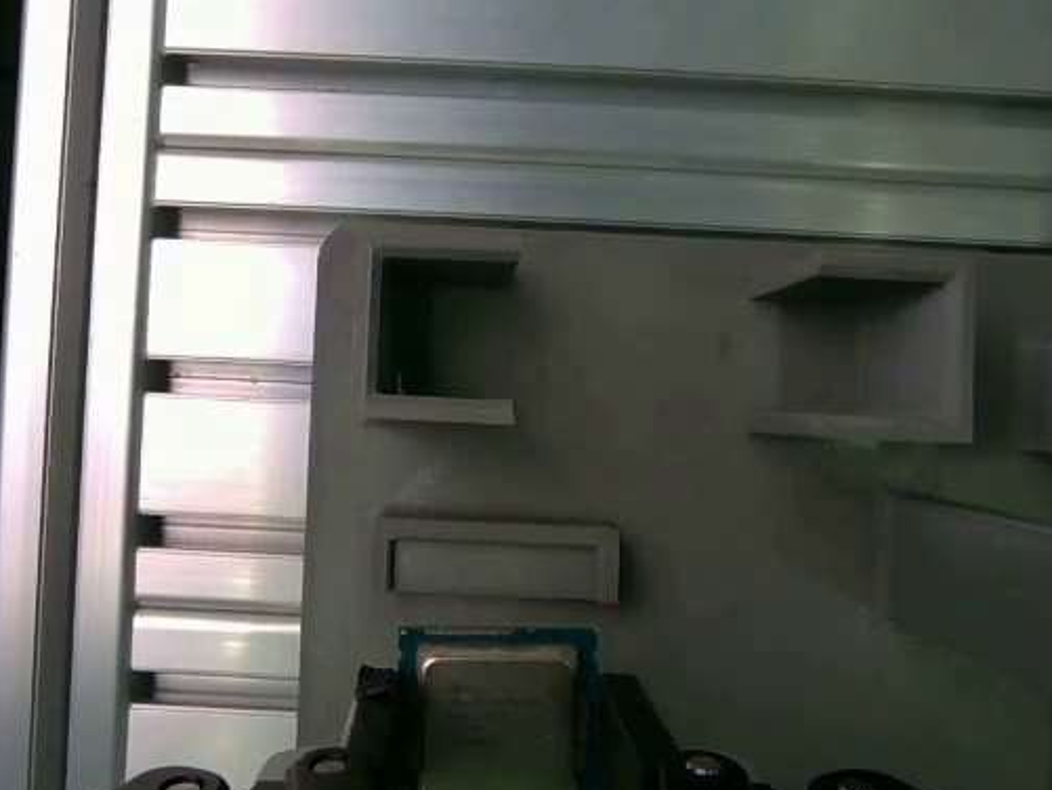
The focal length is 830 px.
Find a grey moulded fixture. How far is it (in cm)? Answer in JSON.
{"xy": [864, 335], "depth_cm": 20.0}
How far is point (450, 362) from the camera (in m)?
0.207
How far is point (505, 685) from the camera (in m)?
0.150
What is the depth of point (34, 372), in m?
0.212
